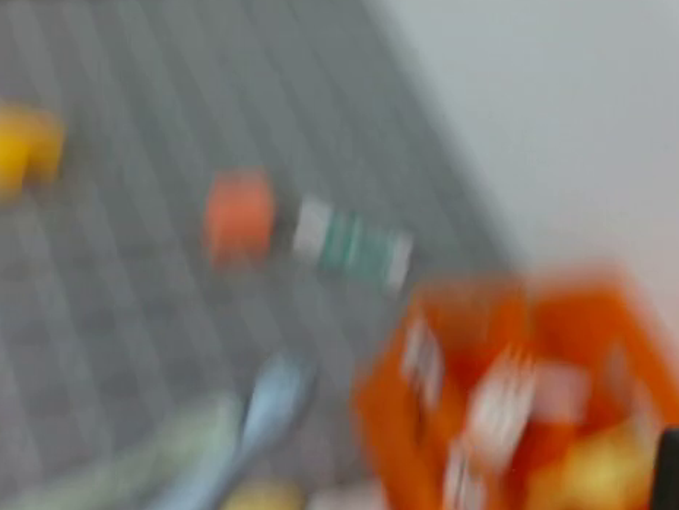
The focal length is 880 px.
the spot at pixel (130, 396) range from camera: 52.8 cm
camera depth of the spot at pixel (354, 193): 66.2 cm
farther target (the spot at pixel (234, 110), the spot at pixel (526, 439)): the spot at pixel (234, 110)
depth at the spot at pixel (650, 344): 51.0 cm
distance camera to the spot at pixel (9, 32): 66.1 cm
